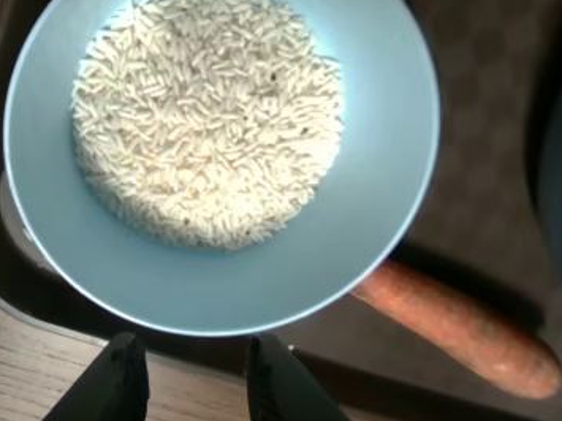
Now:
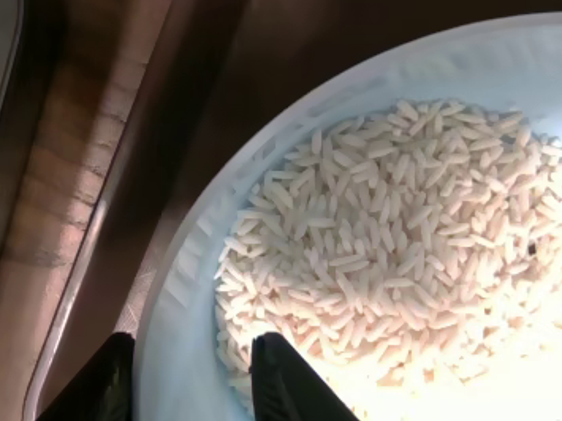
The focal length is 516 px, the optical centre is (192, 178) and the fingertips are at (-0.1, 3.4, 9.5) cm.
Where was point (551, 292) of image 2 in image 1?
[285, 104]
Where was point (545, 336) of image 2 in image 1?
[282, 132]
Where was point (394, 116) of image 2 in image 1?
out of view
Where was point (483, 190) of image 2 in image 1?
[240, 38]
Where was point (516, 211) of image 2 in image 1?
[262, 52]
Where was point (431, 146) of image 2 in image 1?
[205, 10]
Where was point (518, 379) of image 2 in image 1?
[267, 160]
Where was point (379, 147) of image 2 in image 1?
[171, 12]
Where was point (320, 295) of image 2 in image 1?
[138, 112]
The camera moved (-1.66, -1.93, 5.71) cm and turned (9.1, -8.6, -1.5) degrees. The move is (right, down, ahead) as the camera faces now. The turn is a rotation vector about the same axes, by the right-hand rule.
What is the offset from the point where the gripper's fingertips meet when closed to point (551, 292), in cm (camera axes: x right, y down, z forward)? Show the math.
Same point in image 1: (285, 104)
Lens distortion: small
Corrected for the turn = (285, 104) rotated by (-9.1, 8.6, 1.5) degrees = (368, 189)
Parallax in x = 368 - 551 = -183 px
Pixels from centre = 368 - 192 = 176 px
Depth = (focal length * move right - pixels from centre * move ahead) / parallax = (516 * (-1.66) - 176 * 5.71) / (-183) = (-856.56 - 1004.96) / (-183) = -1861.52 / (-183) = 10.2 cm
Right of the camera = (x - centre x) * depth / focal length = (551 - 192) * 10.2 / 516 = 7.1 cm
Down from the camera = (y - centre y) * depth / focal length = (292 - 178) * 10.2 / 516 = 2.3 cm
From the fingertips = (right, down, depth) - fingertips = (7.1, 2.3, 10.2) - (-0.1, 3.4, 9.5) = (7.2, -1.1, 0.7) cm
Would closing now pinch that exact spot? no
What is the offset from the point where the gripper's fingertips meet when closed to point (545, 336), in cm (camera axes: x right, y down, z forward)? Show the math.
Same point in image 1: (282, 132)
Lens distortion: small
Corrected for the turn = (282, 132) rotated by (-9.1, 8.6, 1.5) degrees = (365, 218)
Parallax in x = 365 - 545 = -180 px
Pixels from centre = 365 - 192 = 173 px
Depth = (focal length * move right - pixels from centre * move ahead) / parallax = (516 * (-1.66) - 173 * 5.71) / (-180) = (-856.56 - 987.83) / (-180) = -1844.39 / (-180) = 10.2 cm
Right of the camera = (x - centre x) * depth / focal length = (545 - 192) * 10.2 / 516 = 7.0 cm
Down from the camera = (y - centre y) * depth / focal length = (336 - 178) * 10.2 / 516 = 3.1 cm
From the fingertips = (right, down, depth) - fingertips = (7.0, 3.1, 10.2) - (-0.1, 3.4, 9.5) = (7.1, -0.3, 0.7) cm
Would closing now pinch that exact spot? no
